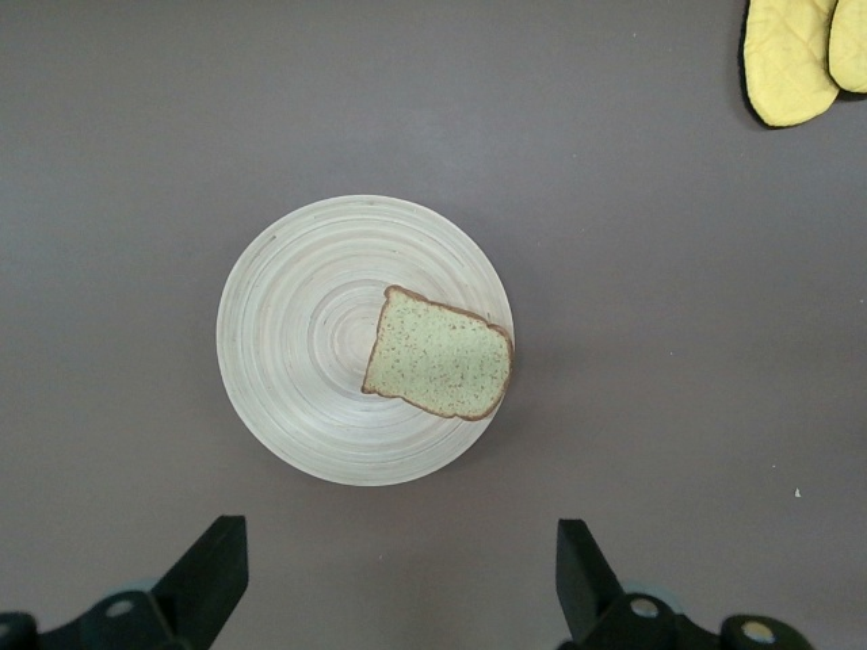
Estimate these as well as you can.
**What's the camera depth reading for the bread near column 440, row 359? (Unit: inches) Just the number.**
20.6

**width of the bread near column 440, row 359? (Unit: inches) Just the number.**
5.4

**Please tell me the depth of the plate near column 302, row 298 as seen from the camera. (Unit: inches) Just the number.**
21.2

